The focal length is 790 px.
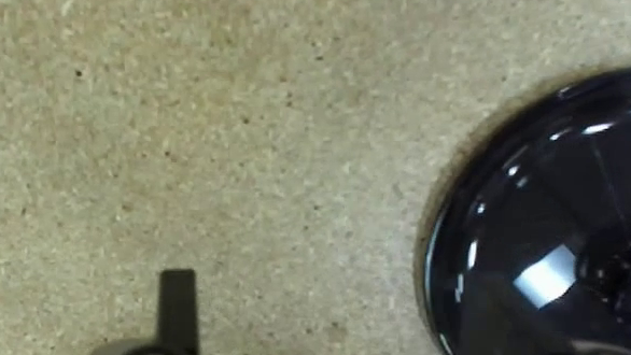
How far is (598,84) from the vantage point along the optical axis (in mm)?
257

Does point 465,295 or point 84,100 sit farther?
point 465,295

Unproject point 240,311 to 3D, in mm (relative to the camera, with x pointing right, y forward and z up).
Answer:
(-25, 266, -46)

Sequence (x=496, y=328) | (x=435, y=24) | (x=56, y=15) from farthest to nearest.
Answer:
(x=435, y=24)
(x=56, y=15)
(x=496, y=328)

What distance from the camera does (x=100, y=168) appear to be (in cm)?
24.0

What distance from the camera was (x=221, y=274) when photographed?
26.0 centimetres

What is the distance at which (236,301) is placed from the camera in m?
0.264

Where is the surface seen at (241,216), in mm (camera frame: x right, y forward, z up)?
(-24, 255, -13)

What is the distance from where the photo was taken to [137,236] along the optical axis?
9.84 inches

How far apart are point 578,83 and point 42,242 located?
0.573 ft

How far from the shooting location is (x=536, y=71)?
10.12 inches

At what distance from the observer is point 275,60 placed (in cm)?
24.0

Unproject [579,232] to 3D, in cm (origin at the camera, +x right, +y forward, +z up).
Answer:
(8.1, 26.2, -1.8)

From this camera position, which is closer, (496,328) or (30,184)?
(496,328)

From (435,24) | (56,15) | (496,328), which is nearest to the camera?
(496,328)

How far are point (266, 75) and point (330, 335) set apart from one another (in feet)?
0.309

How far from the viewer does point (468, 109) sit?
0.257m

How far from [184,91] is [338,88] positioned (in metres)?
0.047

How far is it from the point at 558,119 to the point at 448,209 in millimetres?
42

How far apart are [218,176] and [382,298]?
0.072m

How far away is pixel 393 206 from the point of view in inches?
10.35

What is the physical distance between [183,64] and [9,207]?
0.234 ft
